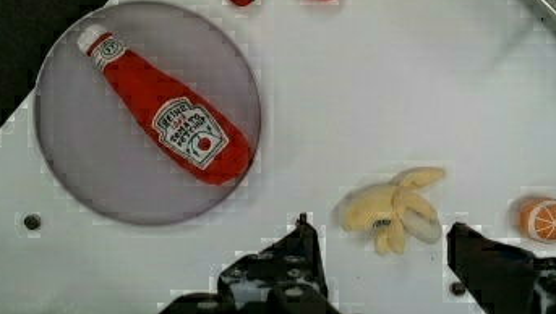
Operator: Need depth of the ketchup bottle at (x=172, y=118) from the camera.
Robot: About 19.4 inches.
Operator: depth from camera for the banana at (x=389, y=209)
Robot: About 21.7 inches.
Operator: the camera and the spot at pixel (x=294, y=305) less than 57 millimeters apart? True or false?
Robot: False.
